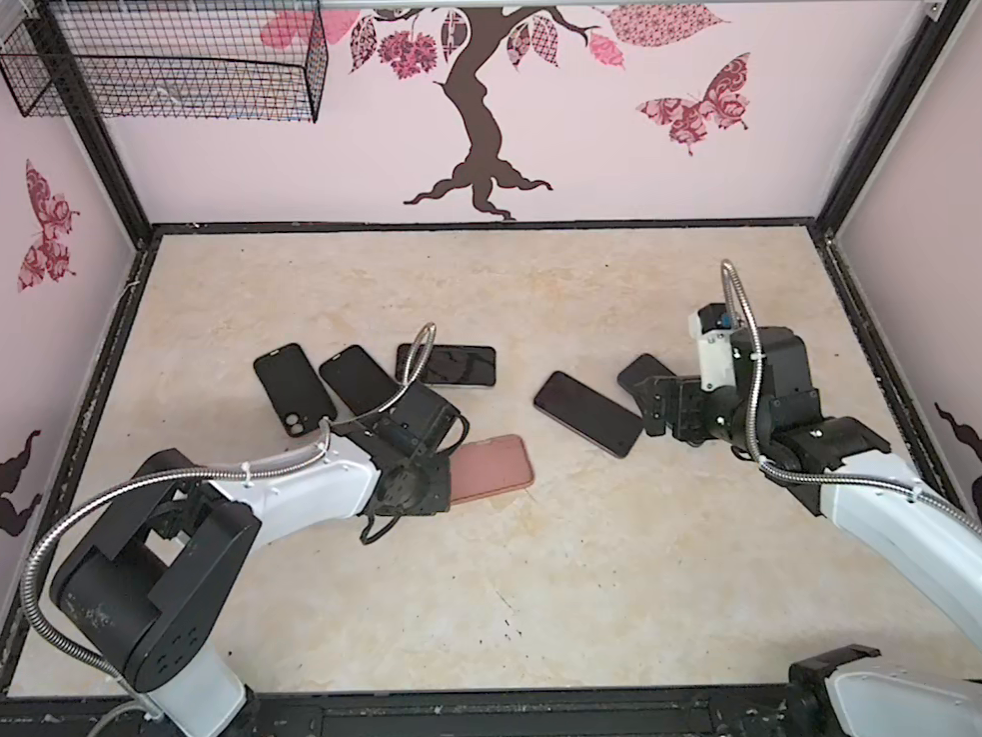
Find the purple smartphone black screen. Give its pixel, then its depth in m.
(592, 412), 1.017 m
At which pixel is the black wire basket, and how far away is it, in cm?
(116, 40), 96.8 cm
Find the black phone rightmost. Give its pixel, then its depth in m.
(643, 368), 1.053 m
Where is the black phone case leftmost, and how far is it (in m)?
(289, 382), 1.035 m
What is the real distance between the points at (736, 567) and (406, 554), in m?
0.40
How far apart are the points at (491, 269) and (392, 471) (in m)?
0.57
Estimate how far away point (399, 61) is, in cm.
105.1
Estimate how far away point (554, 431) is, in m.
0.99
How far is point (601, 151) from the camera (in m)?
1.20
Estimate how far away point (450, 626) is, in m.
0.83
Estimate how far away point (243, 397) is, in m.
1.02
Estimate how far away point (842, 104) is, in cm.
115.5
